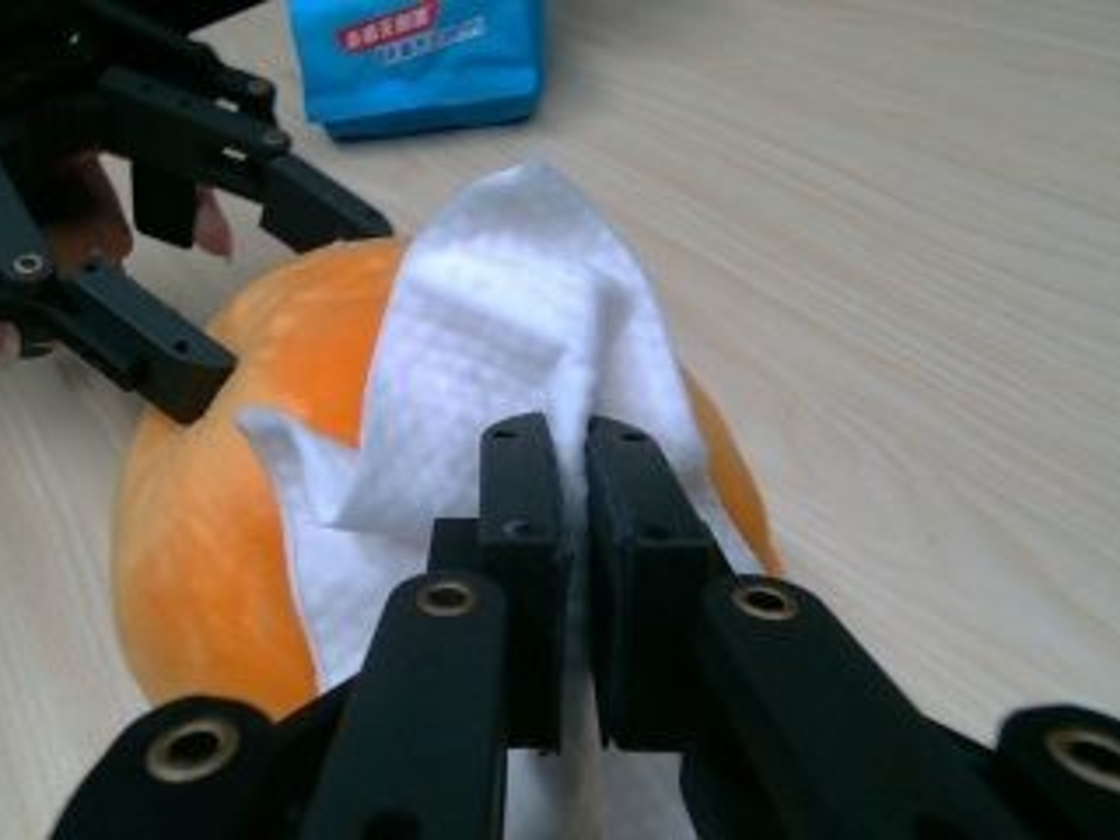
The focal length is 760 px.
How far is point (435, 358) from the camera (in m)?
0.12
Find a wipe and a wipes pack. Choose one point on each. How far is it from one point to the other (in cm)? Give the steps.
Wipe: pixel (526, 330), depth: about 12.2 cm
Wipes pack: pixel (418, 64), depth: about 34.2 cm
Gap across the image: about 15.0 cm
Depth gap = 34.2 - 12.2 = 22.0 cm
Total distance = sqrt(gap across the image^2 + depth gap^2) = sqrt(15.0^2 + 22.0^2) = 26.6 cm
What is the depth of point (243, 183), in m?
0.20
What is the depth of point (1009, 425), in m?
0.22
